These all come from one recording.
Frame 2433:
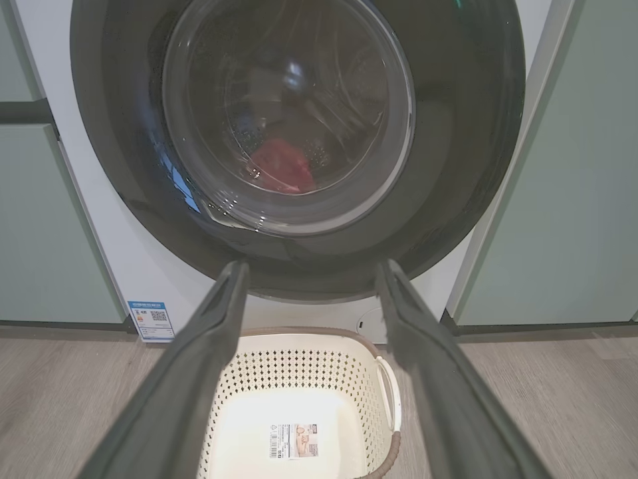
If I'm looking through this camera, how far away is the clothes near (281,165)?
Close to 475 millimeters.
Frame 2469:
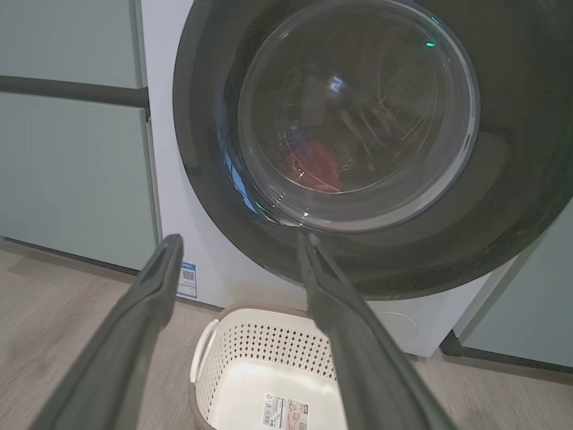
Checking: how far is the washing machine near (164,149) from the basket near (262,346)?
Around 424 millimeters.
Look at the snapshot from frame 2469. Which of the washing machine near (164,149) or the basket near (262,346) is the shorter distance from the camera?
It's the washing machine.
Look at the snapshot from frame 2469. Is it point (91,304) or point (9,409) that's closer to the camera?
Point (9,409), I think.
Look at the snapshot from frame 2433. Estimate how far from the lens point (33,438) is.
That's 551 millimeters.
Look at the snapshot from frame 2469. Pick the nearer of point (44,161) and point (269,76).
That's point (269,76).
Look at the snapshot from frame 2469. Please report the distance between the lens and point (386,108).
Around 421 millimeters.
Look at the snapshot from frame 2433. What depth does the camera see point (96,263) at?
I'd say 545 millimeters.
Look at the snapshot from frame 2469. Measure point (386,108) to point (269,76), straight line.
Estimated: 170 millimeters.
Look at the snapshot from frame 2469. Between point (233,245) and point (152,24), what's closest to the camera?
Looks like point (152,24).
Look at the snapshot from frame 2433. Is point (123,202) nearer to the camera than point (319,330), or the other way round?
Point (123,202), I think.
